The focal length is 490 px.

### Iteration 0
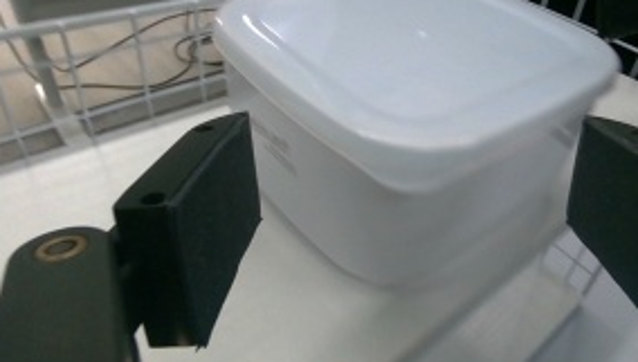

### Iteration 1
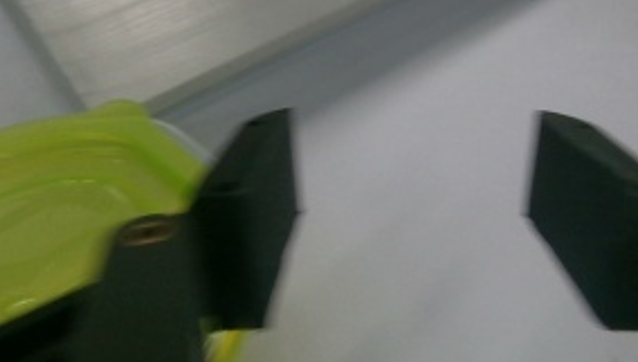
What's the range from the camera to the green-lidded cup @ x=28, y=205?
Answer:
172 millimeters.
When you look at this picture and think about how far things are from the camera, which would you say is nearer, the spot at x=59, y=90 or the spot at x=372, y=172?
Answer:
The spot at x=372, y=172.
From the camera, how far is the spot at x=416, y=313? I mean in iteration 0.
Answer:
155 millimeters.
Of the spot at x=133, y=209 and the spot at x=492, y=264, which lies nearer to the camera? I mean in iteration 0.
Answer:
The spot at x=133, y=209.
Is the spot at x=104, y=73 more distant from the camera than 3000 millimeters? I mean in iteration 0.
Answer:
Nope.
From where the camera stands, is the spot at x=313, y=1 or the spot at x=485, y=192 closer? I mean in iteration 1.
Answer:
The spot at x=485, y=192.
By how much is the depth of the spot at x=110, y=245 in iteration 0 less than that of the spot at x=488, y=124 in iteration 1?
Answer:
144 millimeters.
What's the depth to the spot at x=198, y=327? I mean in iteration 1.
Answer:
60 millimeters.
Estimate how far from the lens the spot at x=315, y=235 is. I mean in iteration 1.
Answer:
191 millimeters.
